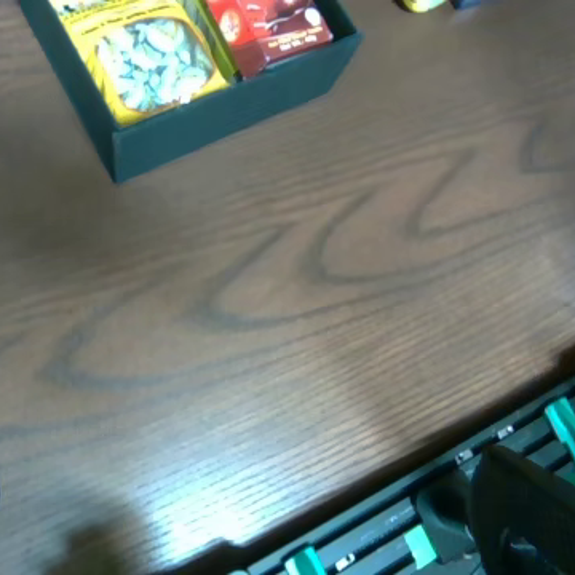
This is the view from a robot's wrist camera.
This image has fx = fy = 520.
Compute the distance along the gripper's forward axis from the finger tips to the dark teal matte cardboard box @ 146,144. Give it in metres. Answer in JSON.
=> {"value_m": 0.301}
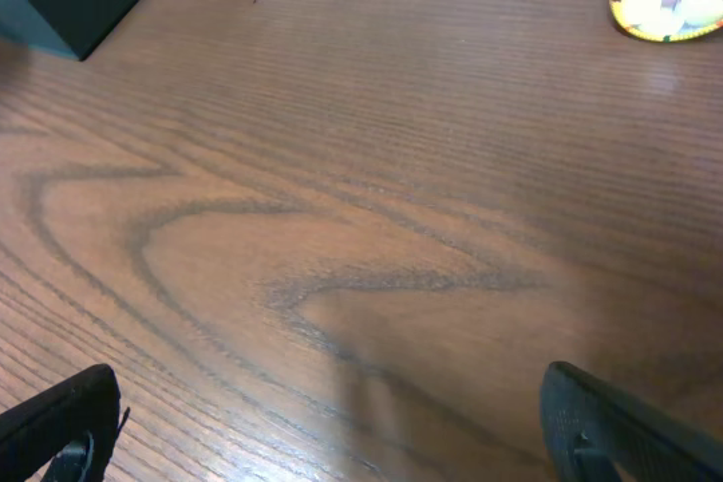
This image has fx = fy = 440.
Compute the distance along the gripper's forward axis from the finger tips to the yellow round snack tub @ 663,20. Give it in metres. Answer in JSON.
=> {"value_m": 0.152}
